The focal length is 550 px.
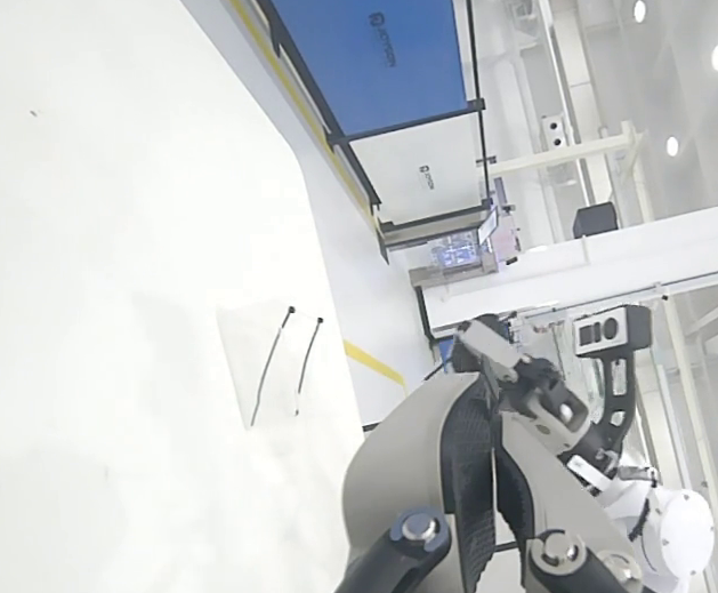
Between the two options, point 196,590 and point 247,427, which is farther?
point 247,427

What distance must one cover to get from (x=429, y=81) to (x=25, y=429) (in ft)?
10.185

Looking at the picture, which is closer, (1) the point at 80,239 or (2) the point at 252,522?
(1) the point at 80,239

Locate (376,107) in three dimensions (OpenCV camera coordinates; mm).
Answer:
(118, -1025, 3257)

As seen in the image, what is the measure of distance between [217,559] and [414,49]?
2897 millimetres

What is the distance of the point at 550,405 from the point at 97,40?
1.214 feet

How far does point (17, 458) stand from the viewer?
24.5cm

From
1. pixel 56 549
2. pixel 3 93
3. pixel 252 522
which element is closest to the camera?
pixel 56 549

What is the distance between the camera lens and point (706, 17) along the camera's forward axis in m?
3.615

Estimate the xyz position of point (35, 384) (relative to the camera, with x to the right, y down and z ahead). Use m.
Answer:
(-0.143, 0.041, 0.269)

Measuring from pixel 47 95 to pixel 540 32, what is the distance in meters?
5.420

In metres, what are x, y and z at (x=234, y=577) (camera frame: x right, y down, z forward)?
(-0.086, 0.188, 0.352)

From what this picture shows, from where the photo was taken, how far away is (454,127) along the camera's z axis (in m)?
3.474

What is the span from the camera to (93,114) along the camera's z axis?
1.243 ft

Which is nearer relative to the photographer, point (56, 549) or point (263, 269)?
point (56, 549)

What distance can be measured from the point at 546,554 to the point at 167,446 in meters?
0.307

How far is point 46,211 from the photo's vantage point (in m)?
0.315

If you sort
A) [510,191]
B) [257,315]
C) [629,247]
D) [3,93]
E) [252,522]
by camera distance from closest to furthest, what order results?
[3,93], [252,522], [257,315], [629,247], [510,191]

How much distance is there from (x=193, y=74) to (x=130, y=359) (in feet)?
0.953

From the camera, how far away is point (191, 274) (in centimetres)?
43.4

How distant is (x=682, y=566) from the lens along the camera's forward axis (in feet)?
1.085

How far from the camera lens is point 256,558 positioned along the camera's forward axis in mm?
386

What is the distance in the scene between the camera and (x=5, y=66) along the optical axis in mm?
319
